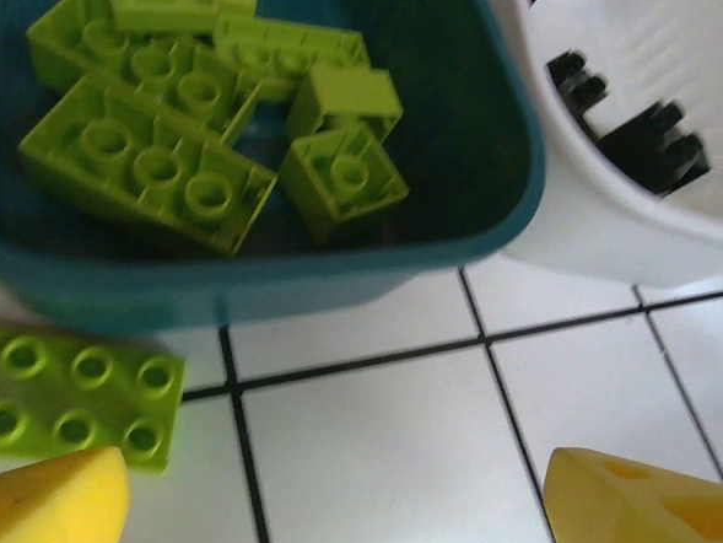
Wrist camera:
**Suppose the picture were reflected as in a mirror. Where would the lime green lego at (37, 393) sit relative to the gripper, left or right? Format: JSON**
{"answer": "right"}

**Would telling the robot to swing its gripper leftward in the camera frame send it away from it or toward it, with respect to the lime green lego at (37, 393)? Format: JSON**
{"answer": "toward it"}

